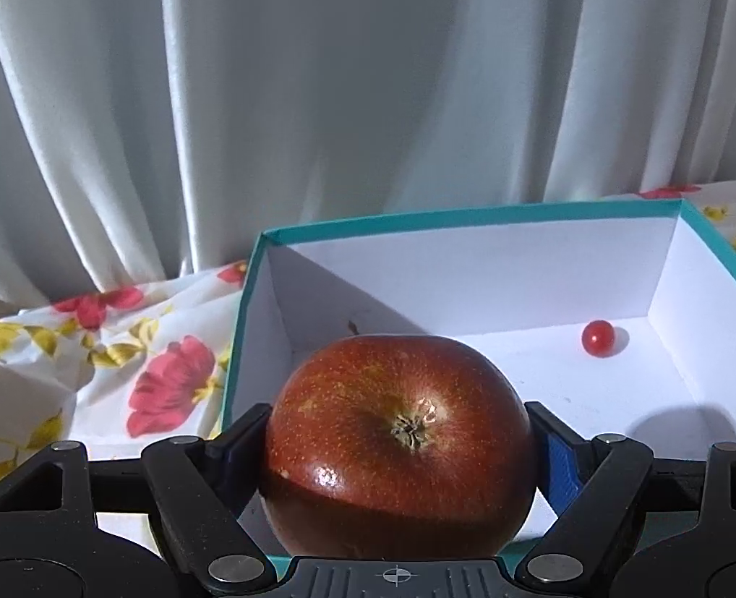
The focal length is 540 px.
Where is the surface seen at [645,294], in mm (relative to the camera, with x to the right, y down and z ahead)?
(211, -2, 375)

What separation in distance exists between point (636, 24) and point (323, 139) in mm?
296

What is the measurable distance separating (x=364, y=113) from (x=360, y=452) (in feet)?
1.208

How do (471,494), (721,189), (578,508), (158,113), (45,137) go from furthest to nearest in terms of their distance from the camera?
(721,189) → (158,113) → (45,137) → (471,494) → (578,508)

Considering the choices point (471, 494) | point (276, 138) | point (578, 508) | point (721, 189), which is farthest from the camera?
point (721, 189)

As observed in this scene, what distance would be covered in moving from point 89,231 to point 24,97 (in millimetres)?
130

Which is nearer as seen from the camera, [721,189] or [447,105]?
[447,105]

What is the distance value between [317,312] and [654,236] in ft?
0.794

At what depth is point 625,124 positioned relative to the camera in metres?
0.464

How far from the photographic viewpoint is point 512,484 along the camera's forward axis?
0.103 meters

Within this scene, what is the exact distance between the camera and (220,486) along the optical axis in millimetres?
99

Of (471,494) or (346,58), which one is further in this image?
(346,58)

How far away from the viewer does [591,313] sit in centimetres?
38.3

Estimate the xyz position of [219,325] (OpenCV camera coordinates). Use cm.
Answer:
(-11.4, 2.1, 40.5)

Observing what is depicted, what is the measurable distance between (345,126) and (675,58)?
1.050ft

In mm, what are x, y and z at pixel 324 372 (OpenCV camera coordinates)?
(-9, 16, 114)

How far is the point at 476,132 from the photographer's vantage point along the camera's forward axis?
18.08 inches

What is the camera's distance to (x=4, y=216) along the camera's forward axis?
40.6cm

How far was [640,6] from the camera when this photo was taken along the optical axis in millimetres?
378

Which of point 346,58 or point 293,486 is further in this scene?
point 346,58

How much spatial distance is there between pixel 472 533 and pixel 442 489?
12 mm

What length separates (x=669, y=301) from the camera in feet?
1.166

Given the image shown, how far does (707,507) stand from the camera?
0.222ft
